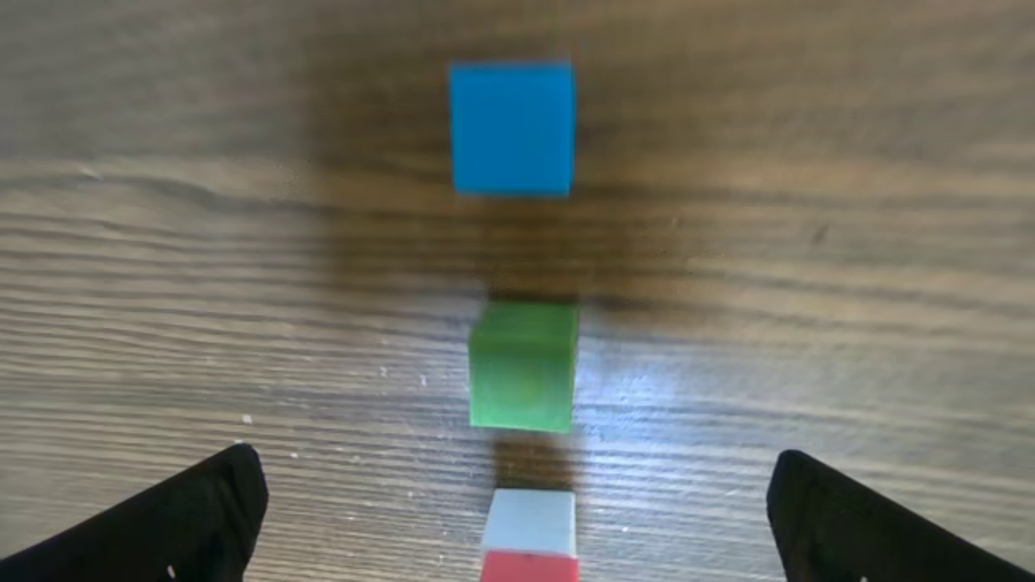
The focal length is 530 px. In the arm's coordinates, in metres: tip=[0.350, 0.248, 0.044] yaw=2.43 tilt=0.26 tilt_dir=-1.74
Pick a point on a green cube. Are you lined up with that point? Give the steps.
Green cube: at (521, 367)
Where the gripper would land: (535, 387)
Error right in the image ≈ -0.003 m
Error up in the image ≈ 0.005 m
Image right, in the arm's axes = (cos(yaw), sin(yaw)) = (cos(2.43), sin(2.43)) = (-0.757, 0.653)
Image up, in the arm's axes = (-sin(yaw), cos(yaw)) = (-0.653, -0.757)
Move = error right × image right + error up × image up = -0.003 × (-0.757, 0.653) + 0.005 × (-0.653, -0.757) = (-0.001, -0.006) m
Goal = tip + move = (0.350, 0.248) + (-0.001, -0.006) = (0.349, 0.242) m
Length of the move = √((-0.001)² + (-0.006)²) = 0.006 m
Lined up (within 0.02 m)? 0.006 < 0.02, so yes
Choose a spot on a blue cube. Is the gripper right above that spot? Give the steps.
Blue cube: at (513, 130)
Where the gripper would land: (535, 387)
Error right in the image ≈ -0.005 m
Error up in the image ≈ 0.060 m
Image right, in the arm's axes = (cos(yaw), sin(yaw)) = (cos(2.43), sin(2.43)) = (-0.757, 0.653)
Image up, in the arm's axes = (-sin(yaw), cos(yaw)) = (-0.653, -0.757)
Move = error right × image right + error up × image up = -0.005 × (-0.757, 0.653) + 0.060 × (-0.653, -0.757) = (-0.035, -0.049) m
Goal = tip + move = (0.350, 0.248) + (-0.035, -0.049) = (0.315, 0.199) m
Length of the move = √((-0.035)² + (-0.049)²) = 0.060 m
Lined up (within 0.02 m)? 0.060 ≥ 0.02, so no
